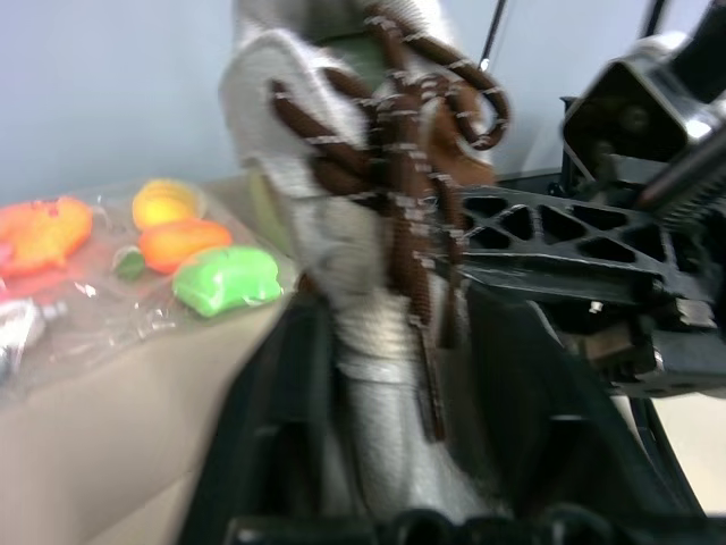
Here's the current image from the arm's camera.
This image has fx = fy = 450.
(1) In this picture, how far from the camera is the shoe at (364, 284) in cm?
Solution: The shoe at (364, 284) sits about 8 cm away.
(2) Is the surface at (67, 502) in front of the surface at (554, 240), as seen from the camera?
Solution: No
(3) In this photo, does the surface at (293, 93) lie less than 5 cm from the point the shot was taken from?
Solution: No
